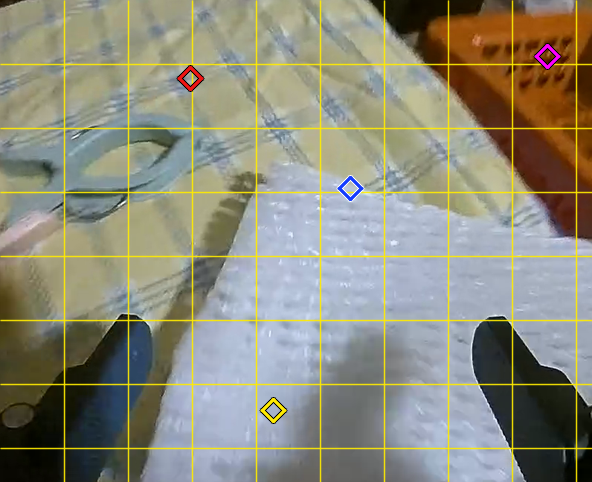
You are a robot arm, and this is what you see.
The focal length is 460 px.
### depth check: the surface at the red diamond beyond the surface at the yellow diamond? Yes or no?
Yes.

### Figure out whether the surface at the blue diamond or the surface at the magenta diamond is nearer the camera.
The surface at the blue diamond.

